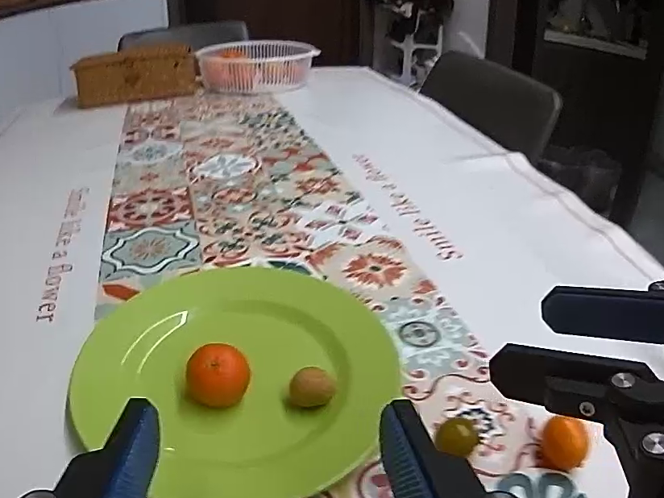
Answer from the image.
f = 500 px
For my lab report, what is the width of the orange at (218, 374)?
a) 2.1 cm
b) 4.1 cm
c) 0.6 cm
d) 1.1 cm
b) 4.1 cm
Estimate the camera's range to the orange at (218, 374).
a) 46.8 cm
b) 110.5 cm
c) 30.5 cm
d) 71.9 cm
c) 30.5 cm
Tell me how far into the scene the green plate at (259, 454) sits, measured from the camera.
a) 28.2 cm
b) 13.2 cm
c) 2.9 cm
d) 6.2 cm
a) 28.2 cm
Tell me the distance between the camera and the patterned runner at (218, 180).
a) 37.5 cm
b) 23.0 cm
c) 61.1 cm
c) 61.1 cm
